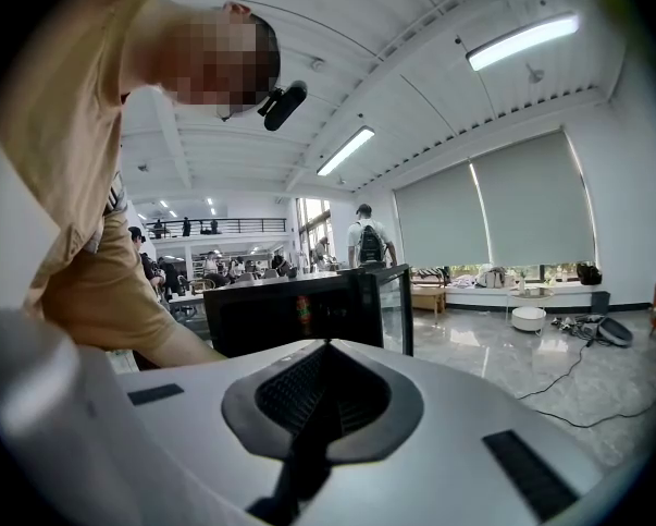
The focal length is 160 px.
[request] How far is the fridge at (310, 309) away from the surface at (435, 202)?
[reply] A straight line from the fridge at (310, 309) to the surface at (435, 202) would be 134.3 inches long.
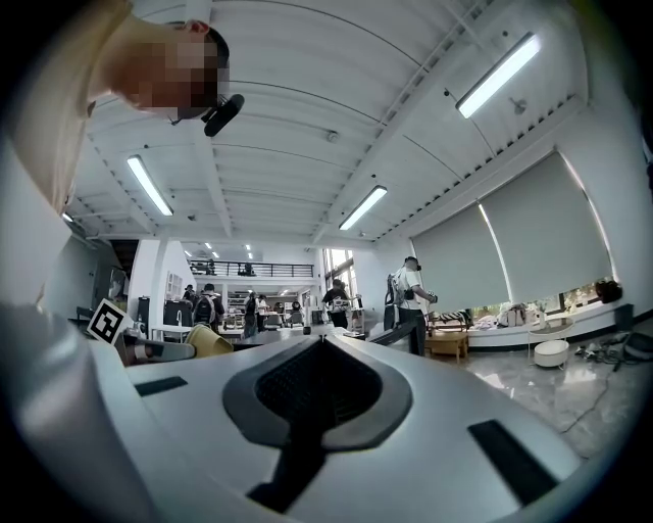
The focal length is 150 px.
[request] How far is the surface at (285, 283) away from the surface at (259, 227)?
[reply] A straight line from the surface at (285, 283) to the surface at (259, 227) would be 76.4 inches long.
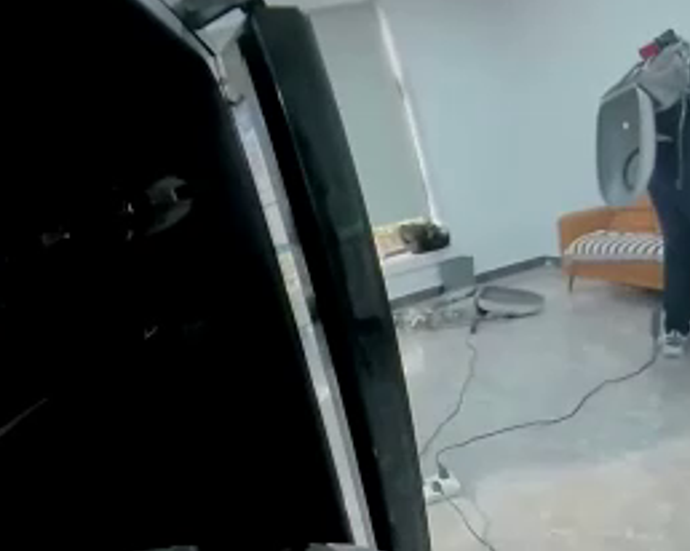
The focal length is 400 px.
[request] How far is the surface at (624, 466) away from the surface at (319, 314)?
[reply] A straight line from the surface at (624, 466) to the surface at (319, 314) would be 53.5 inches long.
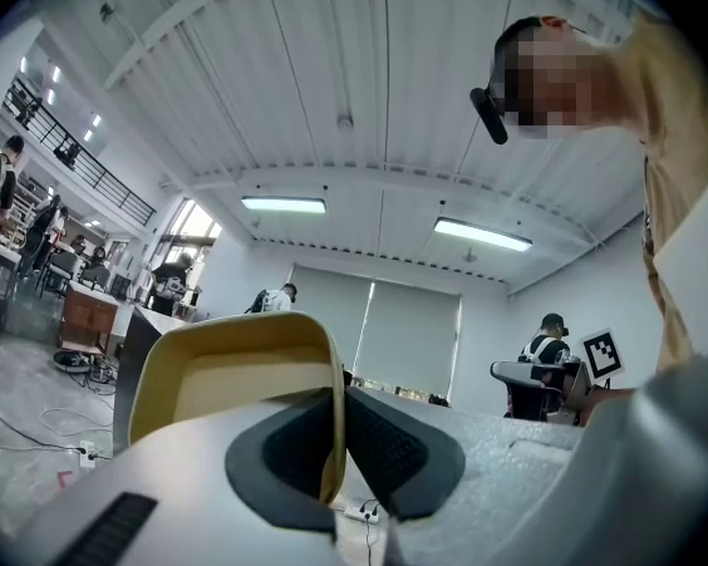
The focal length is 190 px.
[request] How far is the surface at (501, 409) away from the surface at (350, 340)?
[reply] A straight line from the surface at (501, 409) to the surface at (350, 340) would be 126.8 inches long.
